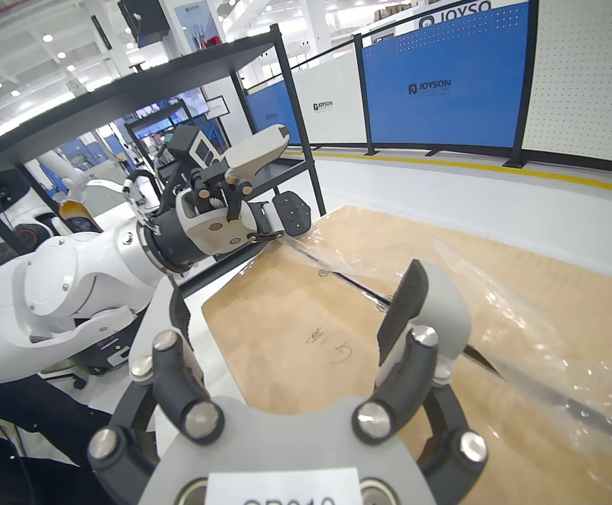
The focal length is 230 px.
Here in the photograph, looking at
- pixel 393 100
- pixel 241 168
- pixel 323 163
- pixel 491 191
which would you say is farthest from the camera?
pixel 323 163

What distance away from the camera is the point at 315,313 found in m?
0.186

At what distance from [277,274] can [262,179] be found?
577mm

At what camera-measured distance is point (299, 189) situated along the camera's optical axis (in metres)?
2.484

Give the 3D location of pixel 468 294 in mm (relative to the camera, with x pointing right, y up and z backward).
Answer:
(122, -29, -158)

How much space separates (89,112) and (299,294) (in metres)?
0.605

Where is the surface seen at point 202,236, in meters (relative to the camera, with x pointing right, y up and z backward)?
(-0.085, 0.015, -0.210)

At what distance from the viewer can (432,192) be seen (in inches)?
70.21

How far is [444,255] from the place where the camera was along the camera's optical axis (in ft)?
0.639

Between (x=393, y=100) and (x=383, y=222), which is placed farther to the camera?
(x=393, y=100)

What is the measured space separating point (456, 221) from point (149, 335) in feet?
5.790

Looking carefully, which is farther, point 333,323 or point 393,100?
point 393,100

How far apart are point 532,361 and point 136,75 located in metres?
0.690

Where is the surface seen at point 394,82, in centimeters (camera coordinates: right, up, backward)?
(95.7, 166.7, -211.0)

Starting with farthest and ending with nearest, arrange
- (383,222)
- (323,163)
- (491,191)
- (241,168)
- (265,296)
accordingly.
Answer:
1. (323,163)
2. (491,191)
3. (383,222)
4. (265,296)
5. (241,168)

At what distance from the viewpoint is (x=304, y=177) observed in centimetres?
276.2

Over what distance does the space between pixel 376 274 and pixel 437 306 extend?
122 mm

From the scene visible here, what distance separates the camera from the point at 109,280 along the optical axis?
0.206 meters

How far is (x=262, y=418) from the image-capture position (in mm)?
58

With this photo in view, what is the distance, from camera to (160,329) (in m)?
0.086

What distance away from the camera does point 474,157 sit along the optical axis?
200.6 cm

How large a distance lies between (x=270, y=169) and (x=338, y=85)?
2506mm

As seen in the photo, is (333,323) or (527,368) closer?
(527,368)
